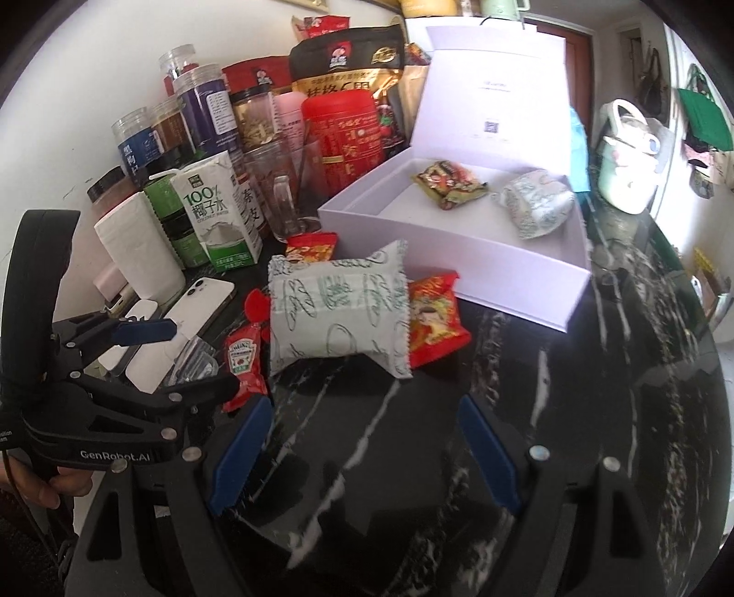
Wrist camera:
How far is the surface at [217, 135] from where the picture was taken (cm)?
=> 22.8 centimetres
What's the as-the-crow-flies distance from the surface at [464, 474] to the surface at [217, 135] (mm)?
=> 368 millimetres
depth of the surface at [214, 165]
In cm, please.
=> 20.4 centimetres
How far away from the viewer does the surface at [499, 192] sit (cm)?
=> 28.5 centimetres
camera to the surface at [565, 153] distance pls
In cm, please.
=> 24.6 centimetres
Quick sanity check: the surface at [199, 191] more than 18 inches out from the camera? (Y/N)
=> N
